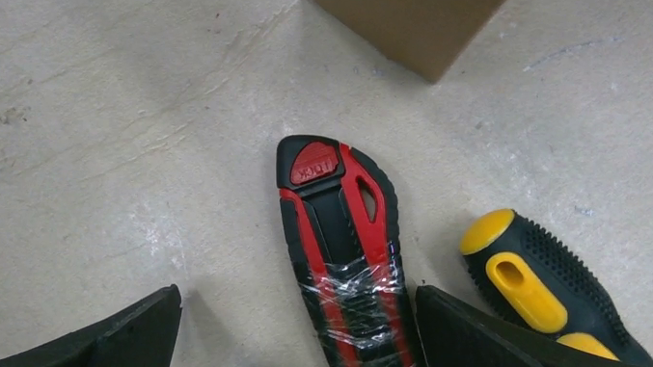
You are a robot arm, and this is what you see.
Sideways move to line up with the black-and-yellow screwdriver, please. Reply in plain English. For the fingers to line up with the black-and-yellow screwdriver, the hand should shift 7.5 centimeters right.
The black-and-yellow screwdriver — depth? Reply in plain English. By my estimate, the black-and-yellow screwdriver is 12.6 centimeters from the camera.
sideways move needed to align with the taped box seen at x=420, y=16? Reply in plain English. The lateral offset of the taped box from the gripper fingertips is 3.6 centimeters right.
Along the viewing direction, how far away is the taped box? Reply in plain English. The taped box appears at a camera distance of 12.0 centimeters.
